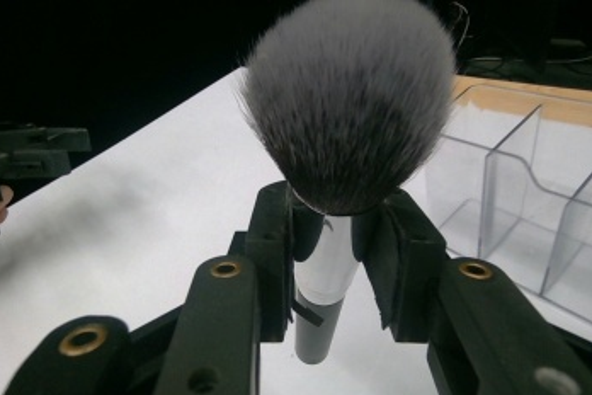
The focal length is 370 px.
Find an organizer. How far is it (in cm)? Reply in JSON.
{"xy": [543, 169], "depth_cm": 23.9}
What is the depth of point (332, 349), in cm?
24.1
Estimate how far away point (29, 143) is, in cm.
36.1
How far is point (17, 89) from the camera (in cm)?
85.6
